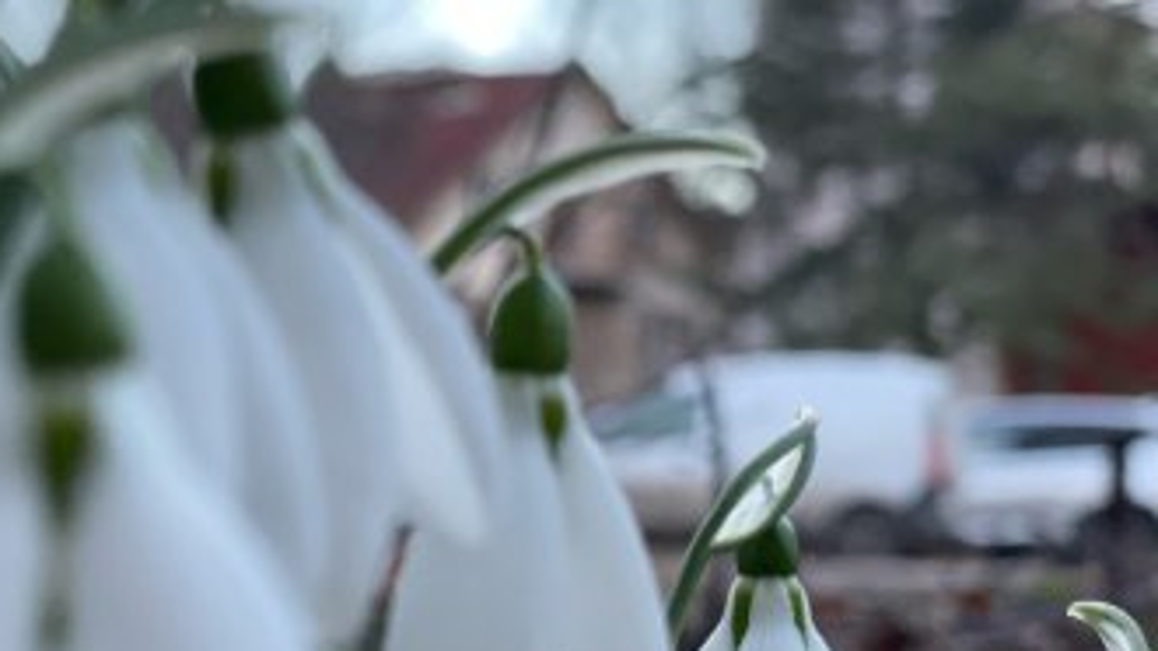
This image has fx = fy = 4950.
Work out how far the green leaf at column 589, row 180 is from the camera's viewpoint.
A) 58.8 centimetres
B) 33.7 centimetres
B
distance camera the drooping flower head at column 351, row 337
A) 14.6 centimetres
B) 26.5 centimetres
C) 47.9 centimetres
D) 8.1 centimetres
B
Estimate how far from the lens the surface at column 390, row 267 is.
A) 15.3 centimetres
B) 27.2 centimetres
B
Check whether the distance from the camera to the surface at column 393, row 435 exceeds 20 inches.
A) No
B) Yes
A
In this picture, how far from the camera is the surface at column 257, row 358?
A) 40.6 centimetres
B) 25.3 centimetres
B
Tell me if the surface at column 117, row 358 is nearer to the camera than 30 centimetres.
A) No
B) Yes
B
